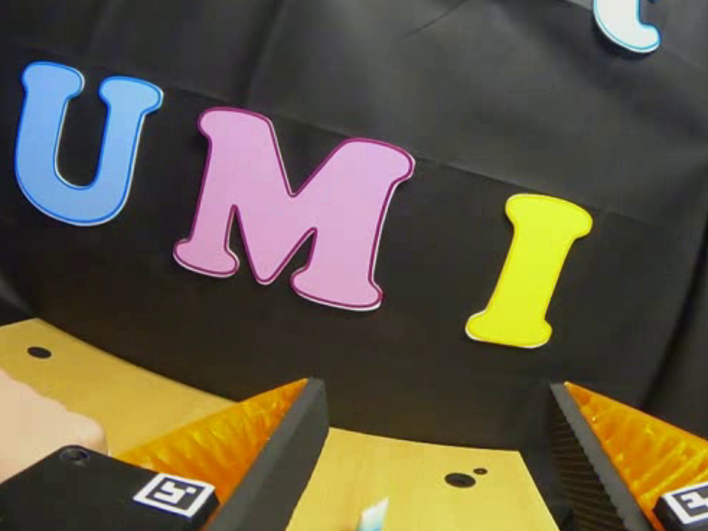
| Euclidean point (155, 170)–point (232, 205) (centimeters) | 16.1 |
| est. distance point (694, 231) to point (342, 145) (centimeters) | 69.4 |
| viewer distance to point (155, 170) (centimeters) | 73.2 |
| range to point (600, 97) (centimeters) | 67.1 |
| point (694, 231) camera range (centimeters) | 71.3 |
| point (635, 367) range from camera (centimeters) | 78.6 |
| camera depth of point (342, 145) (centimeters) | 70.9 |
